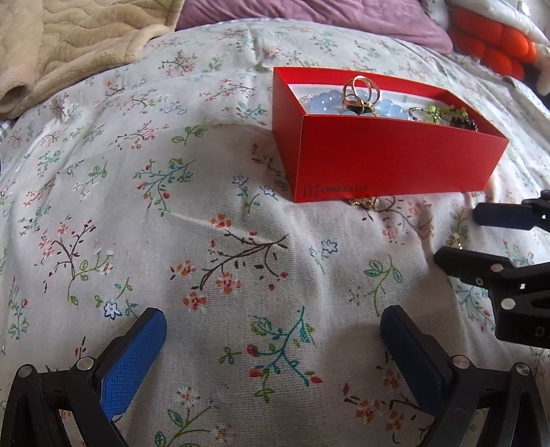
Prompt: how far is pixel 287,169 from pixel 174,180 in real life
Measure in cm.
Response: Around 7.3 cm.

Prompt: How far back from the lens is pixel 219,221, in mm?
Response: 132 mm from the camera.

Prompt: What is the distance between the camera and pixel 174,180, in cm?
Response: I'd estimate 15.2 cm.

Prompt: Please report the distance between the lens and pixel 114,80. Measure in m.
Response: 0.283 m, roughly.

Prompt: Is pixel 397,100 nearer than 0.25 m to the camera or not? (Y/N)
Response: Y

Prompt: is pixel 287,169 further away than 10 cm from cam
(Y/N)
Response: Y

